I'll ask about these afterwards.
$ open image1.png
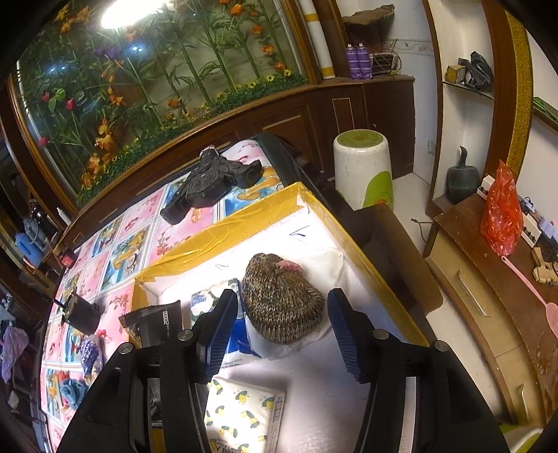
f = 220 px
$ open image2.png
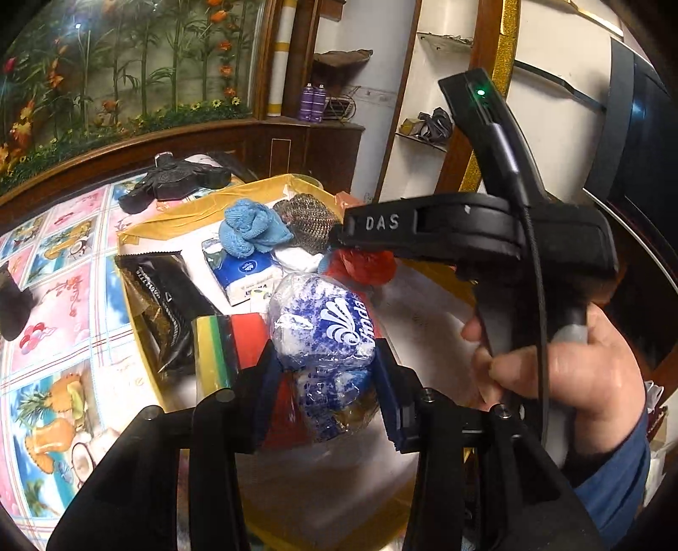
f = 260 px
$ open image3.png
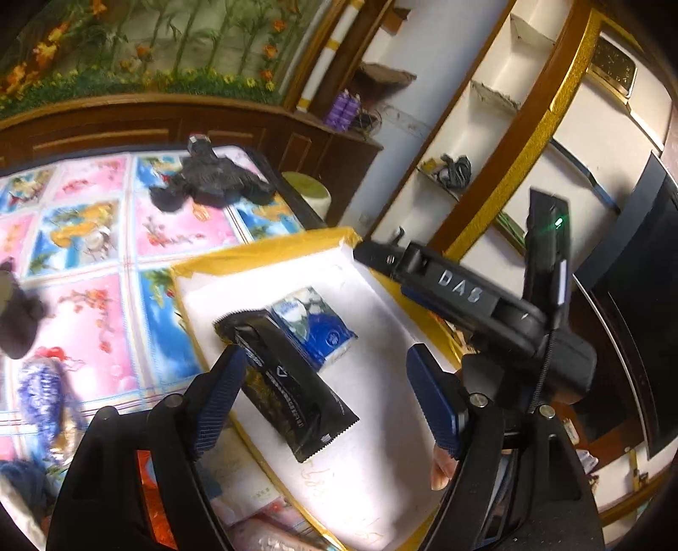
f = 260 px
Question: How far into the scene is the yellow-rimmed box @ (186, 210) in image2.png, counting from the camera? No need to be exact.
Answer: roughly 256 mm

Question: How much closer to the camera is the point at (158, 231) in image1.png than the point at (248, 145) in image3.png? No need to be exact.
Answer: 762 mm

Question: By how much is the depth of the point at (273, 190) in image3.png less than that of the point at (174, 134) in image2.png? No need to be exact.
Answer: 496 mm

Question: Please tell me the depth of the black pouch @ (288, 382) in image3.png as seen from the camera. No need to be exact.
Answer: roughly 174 mm

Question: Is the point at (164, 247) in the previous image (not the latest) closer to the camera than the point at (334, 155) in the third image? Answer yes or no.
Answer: yes

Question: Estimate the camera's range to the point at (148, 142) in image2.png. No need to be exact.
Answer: roughly 822 mm

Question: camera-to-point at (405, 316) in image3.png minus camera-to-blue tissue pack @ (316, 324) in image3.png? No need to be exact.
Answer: roughly 74 mm

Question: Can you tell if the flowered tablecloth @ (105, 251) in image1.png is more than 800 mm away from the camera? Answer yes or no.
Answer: no

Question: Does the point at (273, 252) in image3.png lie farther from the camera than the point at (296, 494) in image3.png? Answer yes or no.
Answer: yes

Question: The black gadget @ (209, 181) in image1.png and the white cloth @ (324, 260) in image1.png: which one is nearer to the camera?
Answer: the white cloth

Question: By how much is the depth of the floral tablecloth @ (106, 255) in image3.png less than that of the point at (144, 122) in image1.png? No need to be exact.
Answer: 669 mm

